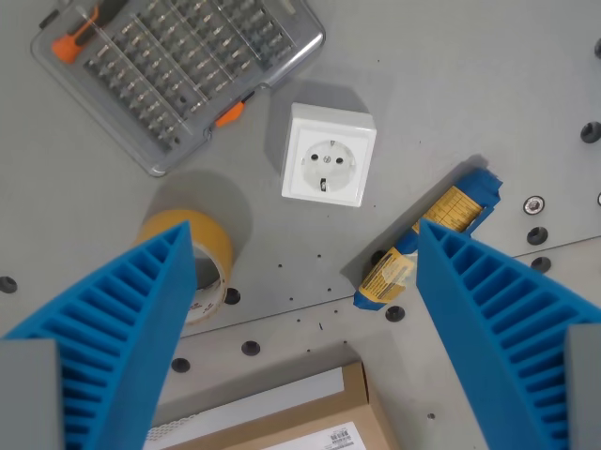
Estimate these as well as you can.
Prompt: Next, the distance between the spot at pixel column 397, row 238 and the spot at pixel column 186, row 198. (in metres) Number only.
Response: 0.184

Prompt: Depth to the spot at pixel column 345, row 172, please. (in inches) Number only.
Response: 16.7

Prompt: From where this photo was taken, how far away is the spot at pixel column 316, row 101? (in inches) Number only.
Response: 17.3

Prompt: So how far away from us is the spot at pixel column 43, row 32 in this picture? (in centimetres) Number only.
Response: 39.6

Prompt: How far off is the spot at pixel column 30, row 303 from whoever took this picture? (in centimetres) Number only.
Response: 51.3

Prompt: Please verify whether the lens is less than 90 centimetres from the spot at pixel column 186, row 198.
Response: yep

